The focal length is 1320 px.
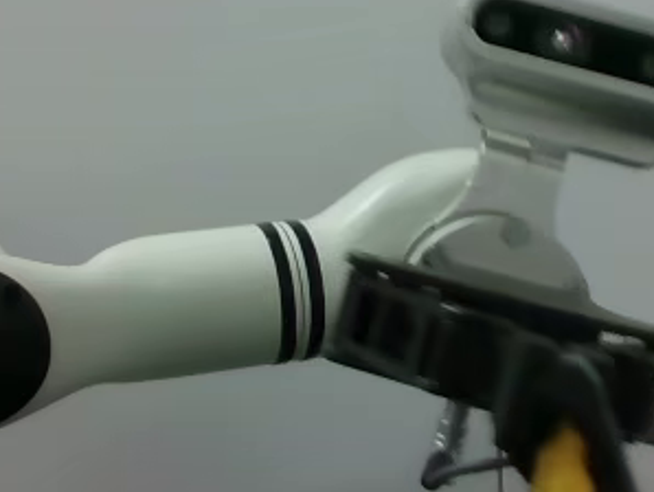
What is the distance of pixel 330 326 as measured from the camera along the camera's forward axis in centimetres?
45.9

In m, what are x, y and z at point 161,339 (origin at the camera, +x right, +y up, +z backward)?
(-0.054, -0.031, -0.440)

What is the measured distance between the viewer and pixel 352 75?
2.499ft

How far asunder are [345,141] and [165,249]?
1.059 ft

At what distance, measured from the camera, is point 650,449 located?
75.3 cm

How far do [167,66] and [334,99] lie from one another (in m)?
0.10

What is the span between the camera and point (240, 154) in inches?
29.84

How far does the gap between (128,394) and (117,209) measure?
0.10m

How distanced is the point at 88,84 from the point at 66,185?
0.06m

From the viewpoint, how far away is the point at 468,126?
0.76 m

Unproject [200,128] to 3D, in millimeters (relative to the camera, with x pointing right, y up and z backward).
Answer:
(-72, 67, -758)

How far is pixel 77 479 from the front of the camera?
74.6cm

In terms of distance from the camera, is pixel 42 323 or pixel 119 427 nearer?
pixel 42 323

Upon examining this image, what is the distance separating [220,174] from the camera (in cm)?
75.7

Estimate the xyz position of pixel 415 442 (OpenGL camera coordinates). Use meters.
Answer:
(0.050, -0.112, -0.751)

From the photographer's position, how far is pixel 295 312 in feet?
1.49

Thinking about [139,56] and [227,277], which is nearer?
[227,277]

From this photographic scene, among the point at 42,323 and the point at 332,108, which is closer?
the point at 42,323

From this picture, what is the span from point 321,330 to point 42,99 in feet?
1.16

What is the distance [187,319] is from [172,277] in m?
0.01

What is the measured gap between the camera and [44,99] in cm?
75.8
